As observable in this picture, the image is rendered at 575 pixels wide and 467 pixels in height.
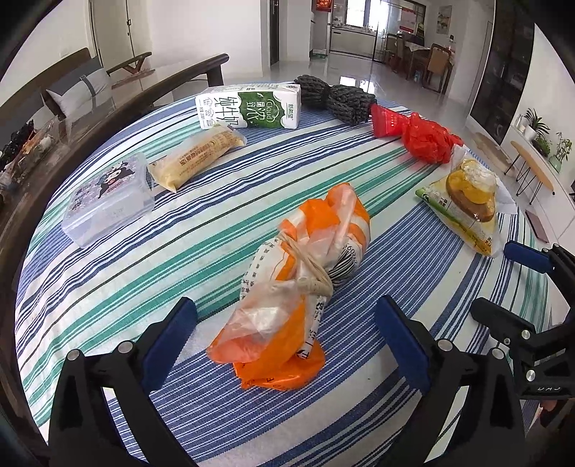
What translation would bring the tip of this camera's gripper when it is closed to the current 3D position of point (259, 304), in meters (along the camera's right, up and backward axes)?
(-0.011, 0.011, 0.049)

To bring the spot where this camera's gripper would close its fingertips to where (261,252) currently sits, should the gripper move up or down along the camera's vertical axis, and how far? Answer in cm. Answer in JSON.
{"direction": "up", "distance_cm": 3.0}

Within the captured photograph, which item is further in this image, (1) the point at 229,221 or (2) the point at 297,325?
(1) the point at 229,221

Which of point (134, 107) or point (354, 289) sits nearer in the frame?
point (354, 289)

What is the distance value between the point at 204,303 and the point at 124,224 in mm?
104

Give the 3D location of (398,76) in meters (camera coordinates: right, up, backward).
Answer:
(1.970, 2.939, -2.754)

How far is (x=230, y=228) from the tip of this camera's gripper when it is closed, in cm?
5.9

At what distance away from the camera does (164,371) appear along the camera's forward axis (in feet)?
0.216

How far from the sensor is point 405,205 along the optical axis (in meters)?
0.160

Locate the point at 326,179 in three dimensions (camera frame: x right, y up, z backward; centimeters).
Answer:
(3.1, 5.0, -17.5)

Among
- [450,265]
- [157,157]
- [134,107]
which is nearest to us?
[450,265]

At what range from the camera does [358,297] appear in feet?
0.382

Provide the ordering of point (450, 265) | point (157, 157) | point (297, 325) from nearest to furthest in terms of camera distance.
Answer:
point (297, 325) < point (450, 265) < point (157, 157)

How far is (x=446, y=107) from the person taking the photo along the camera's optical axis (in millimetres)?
2006

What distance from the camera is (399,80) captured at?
2.560 meters

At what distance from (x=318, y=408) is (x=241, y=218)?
0.125 m

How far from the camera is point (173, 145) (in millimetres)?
214

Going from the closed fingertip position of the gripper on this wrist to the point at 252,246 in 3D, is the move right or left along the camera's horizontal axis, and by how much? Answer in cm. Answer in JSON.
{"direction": "left", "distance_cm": 2.2}

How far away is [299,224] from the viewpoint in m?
0.106

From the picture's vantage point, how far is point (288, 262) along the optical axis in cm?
9.5

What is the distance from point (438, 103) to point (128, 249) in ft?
11.308

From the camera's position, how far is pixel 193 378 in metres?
0.089

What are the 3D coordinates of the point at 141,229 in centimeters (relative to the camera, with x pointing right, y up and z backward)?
(-11.4, 0.9, -14.3)

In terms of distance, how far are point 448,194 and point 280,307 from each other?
0.498 ft

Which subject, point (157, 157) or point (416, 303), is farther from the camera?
point (157, 157)

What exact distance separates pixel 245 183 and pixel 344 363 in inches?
5.70

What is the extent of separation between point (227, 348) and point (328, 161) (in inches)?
6.83
